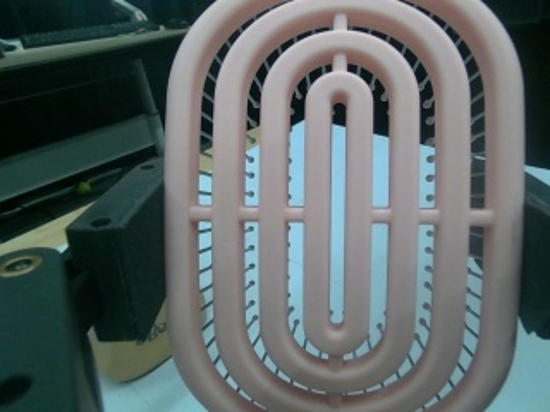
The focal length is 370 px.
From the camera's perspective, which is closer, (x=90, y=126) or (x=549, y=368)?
(x=549, y=368)

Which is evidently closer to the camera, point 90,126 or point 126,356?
point 126,356

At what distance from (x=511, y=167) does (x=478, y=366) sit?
0.045 metres

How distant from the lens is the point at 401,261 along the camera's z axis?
78 mm

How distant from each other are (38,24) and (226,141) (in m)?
1.972

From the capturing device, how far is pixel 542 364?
0.215 meters

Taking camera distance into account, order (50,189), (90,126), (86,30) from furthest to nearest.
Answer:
(50,189), (90,126), (86,30)

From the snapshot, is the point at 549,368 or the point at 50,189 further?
the point at 50,189

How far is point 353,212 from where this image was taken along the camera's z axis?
7.5 cm

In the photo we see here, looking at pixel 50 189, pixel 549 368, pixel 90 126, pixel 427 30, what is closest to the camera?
pixel 427 30

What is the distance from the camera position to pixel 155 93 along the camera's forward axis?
1.729 metres

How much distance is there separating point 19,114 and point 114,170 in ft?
1.915

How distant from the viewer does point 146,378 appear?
0.248 m

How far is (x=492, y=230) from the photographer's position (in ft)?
0.253

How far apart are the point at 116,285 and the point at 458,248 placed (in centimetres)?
7.0

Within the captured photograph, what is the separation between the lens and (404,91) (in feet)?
0.244

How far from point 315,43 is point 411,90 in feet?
0.074

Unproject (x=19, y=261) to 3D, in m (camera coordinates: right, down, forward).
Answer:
(-0.048, 0.010, 0.074)

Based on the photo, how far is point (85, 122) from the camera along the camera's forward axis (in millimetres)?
1630

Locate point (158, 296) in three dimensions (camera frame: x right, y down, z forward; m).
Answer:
(-0.026, 0.021, 0.088)

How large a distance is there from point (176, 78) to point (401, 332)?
0.076 m

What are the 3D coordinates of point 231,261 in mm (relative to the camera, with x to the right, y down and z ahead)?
(-9, 12, 84)

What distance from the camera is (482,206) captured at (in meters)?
0.080
